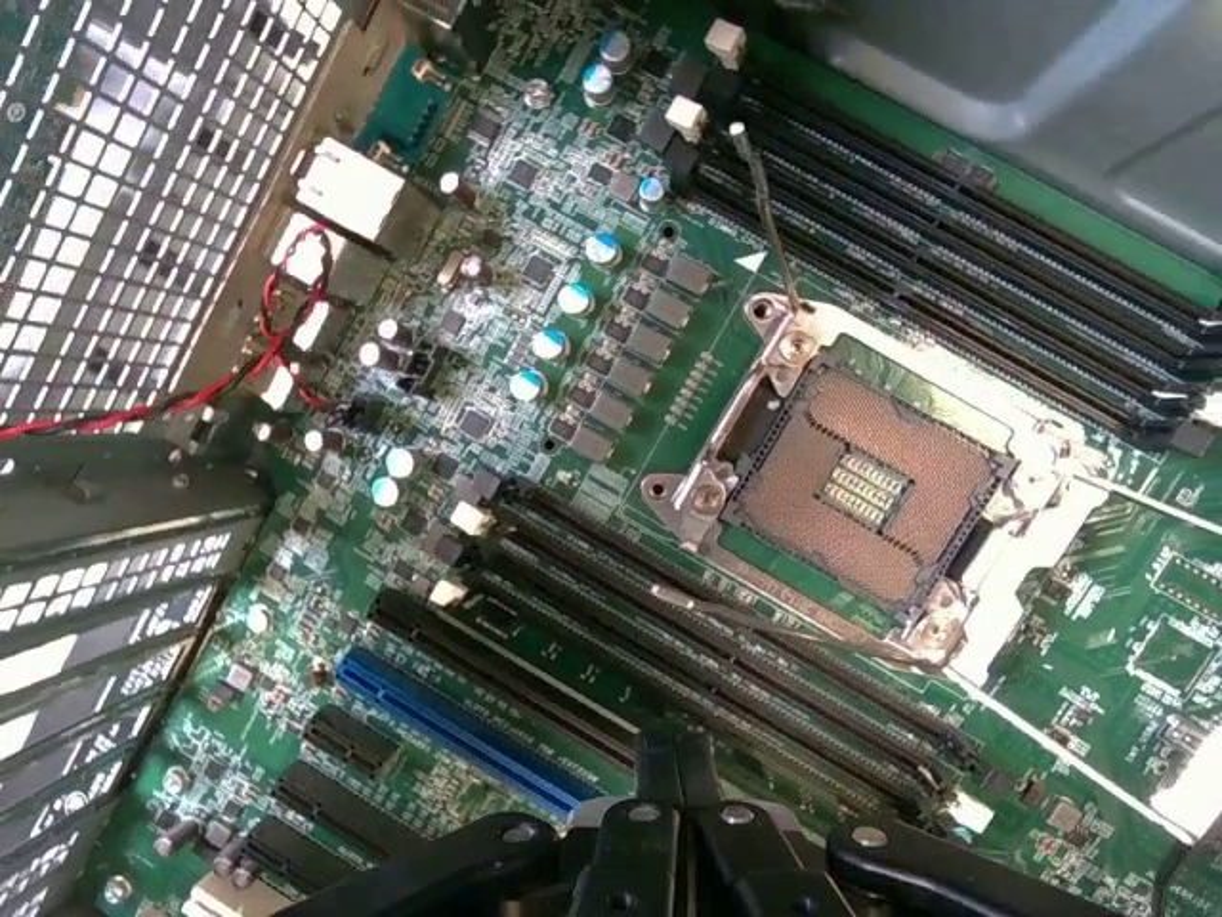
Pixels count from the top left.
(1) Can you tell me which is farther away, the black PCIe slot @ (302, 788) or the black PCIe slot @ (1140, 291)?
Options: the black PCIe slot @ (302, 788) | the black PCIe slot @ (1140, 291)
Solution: the black PCIe slot @ (302, 788)
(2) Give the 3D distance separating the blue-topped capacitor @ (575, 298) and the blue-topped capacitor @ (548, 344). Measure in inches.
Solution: 0.6 inches
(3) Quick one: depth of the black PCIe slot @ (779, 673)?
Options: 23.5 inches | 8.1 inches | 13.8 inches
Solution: 8.1 inches
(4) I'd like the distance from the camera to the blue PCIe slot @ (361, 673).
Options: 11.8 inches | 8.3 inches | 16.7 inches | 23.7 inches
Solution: 8.3 inches
